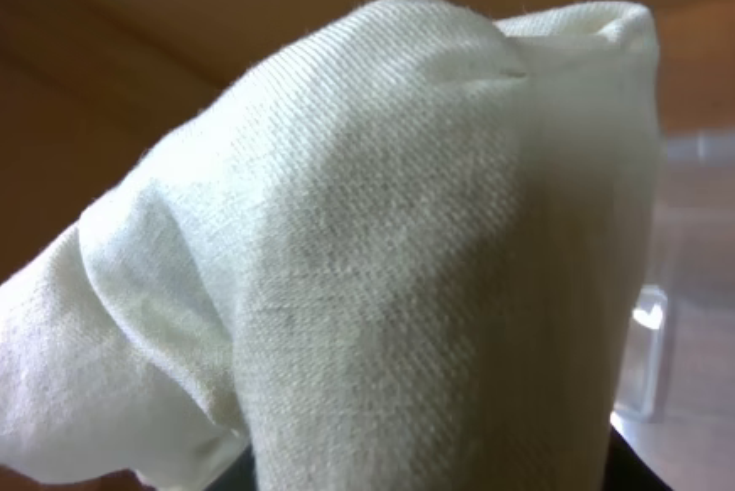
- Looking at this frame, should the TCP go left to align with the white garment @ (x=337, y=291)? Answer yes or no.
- yes
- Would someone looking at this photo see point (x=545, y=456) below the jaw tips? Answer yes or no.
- yes
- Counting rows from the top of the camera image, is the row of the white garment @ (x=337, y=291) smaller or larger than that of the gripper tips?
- smaller
